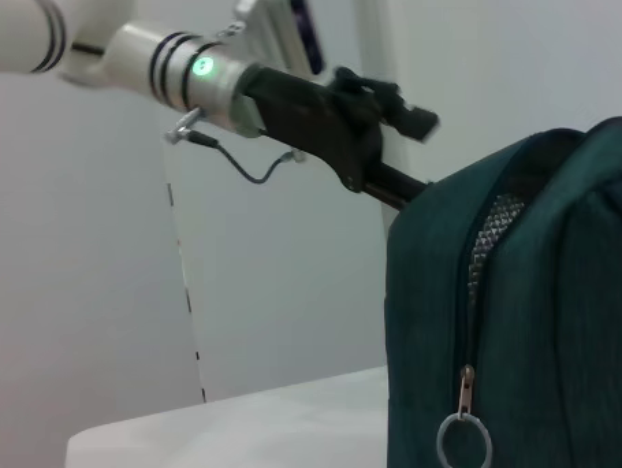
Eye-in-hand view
From this vantage point, how far off is the spot at (311, 178)? I need it in m. A rough figure will do. Just the number. -> 1.2
Distance of the spot at (32, 195) from the lens? I need it in m. A rough figure will do. Just the number. -> 1.2
what is distance between the spot at (32, 195) and the spot at (226, 379)
I need it in m. A rough figure will do. Just the number. -> 0.4
From the camera, how far is the spot at (146, 223)? I need it in m. A rough figure will do. Just the number. -> 1.3
Would you say the spot at (123, 370) lies more than 0.6 m from where the camera is? (yes/no) -> Yes
